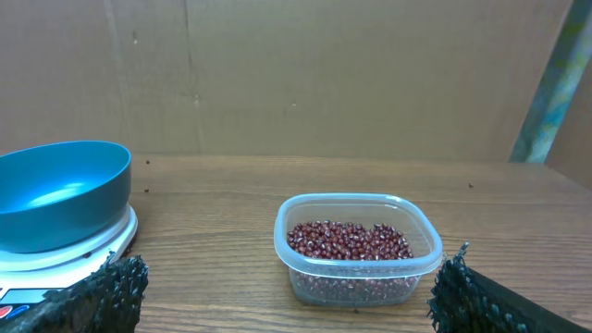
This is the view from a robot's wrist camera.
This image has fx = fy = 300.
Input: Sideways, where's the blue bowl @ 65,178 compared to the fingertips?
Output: 30.5 centimeters left
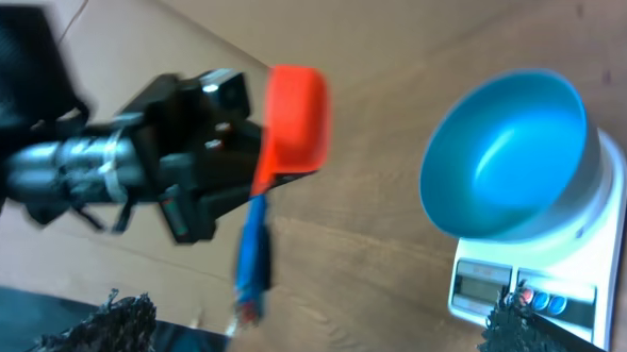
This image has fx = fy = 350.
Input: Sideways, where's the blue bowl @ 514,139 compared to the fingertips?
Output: 20.0 centimeters right
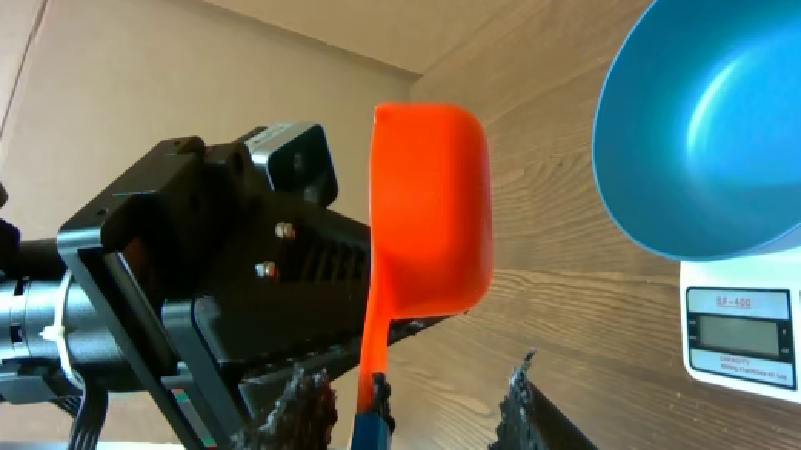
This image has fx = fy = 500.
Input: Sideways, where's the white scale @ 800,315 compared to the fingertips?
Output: 20.9 centimeters right
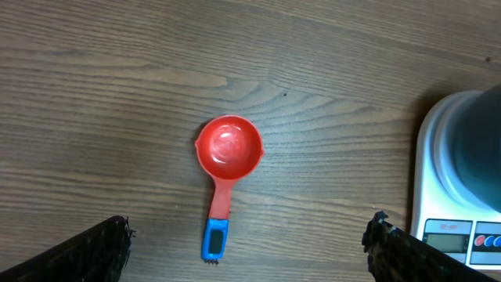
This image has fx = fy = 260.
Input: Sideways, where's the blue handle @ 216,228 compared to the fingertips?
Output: 3.5 centimeters left
